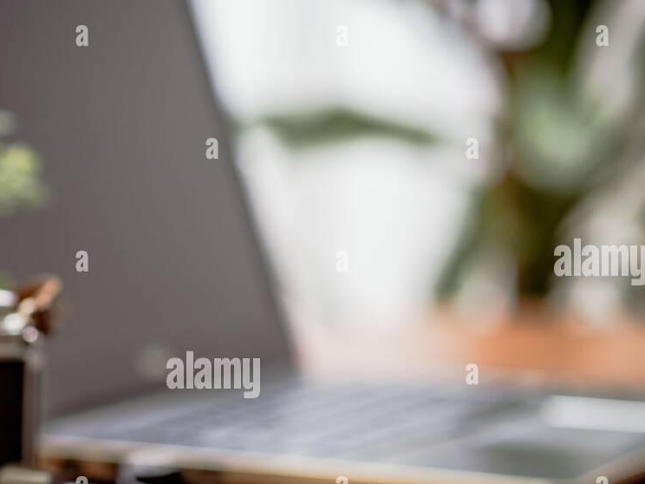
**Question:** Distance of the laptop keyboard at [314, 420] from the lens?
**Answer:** 854 millimetres.

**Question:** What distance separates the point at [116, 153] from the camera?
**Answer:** 949 millimetres.

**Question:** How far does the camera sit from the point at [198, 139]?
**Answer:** 1022 millimetres.

